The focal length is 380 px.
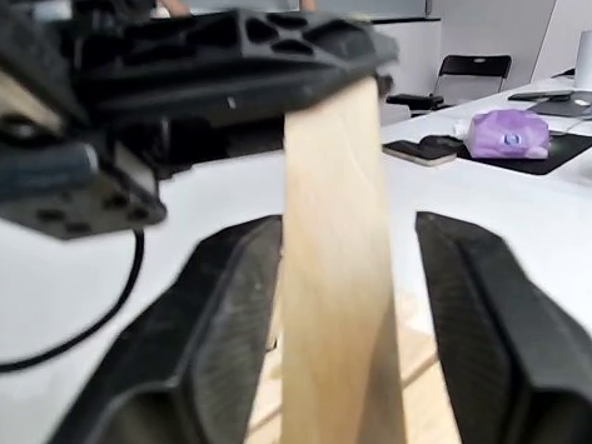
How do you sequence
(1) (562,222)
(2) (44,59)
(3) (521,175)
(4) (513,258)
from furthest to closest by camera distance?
(3) (521,175)
(1) (562,222)
(2) (44,59)
(4) (513,258)

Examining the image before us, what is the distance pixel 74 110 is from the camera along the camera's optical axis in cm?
10.1

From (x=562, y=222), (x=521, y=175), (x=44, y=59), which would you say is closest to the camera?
(x=44, y=59)

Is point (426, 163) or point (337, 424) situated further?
point (426, 163)

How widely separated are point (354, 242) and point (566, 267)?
1.115 ft

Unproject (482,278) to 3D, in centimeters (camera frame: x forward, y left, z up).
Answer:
(6.6, -3.4, -1.0)

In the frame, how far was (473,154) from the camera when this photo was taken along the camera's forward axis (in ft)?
2.030

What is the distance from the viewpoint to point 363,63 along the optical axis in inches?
3.72

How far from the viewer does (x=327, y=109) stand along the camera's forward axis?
0.098m

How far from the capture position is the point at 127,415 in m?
0.054

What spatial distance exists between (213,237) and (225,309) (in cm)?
2.1

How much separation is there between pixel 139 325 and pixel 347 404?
0.043 metres

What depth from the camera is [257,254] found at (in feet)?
0.279

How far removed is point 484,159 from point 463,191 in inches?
6.18

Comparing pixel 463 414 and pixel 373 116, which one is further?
pixel 373 116

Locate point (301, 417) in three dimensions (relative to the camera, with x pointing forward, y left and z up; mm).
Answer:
(79, -1, -39)

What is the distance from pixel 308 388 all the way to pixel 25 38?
0.097 metres

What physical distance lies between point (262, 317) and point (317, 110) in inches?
2.10

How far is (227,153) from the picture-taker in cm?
12.4

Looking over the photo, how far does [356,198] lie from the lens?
3.64 inches

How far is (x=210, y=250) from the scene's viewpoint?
0.078 meters

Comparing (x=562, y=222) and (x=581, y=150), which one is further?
(x=581, y=150)

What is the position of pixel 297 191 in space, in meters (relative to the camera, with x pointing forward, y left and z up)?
(0.095, 0.000, 0.008)
